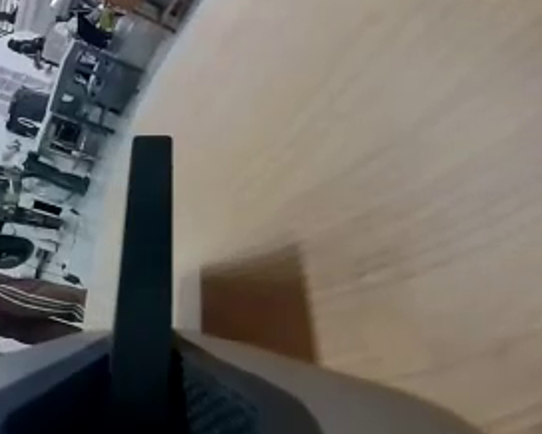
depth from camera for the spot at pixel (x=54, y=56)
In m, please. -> about 2.53 metres
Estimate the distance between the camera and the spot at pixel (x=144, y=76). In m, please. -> about 2.47 metres
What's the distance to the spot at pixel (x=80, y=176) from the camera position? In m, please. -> about 3.04 metres
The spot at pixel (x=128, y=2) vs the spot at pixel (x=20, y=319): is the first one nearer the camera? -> no
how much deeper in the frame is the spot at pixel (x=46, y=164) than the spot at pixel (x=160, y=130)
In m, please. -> about 2.41 metres
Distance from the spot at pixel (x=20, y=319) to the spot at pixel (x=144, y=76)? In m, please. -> about 2.34 metres
